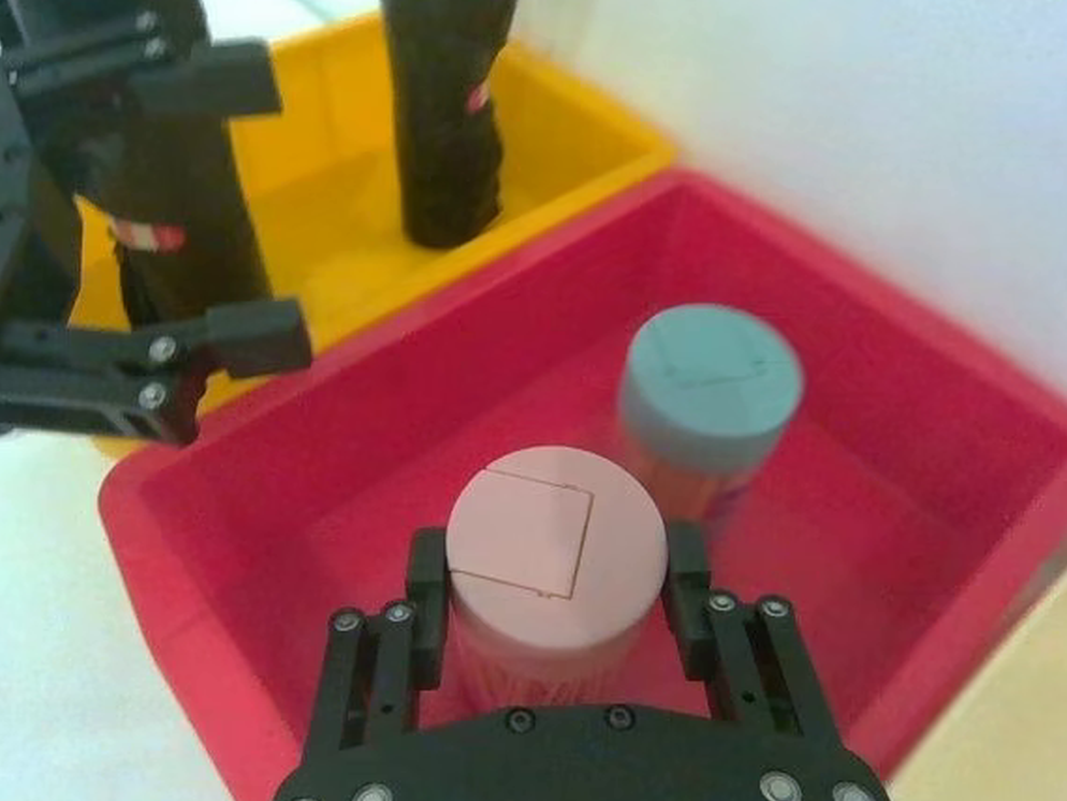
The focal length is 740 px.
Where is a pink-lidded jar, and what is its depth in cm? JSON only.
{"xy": [555, 536], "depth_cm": 14.6}
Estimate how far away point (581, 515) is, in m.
0.148
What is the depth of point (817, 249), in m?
0.263
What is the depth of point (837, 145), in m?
0.269
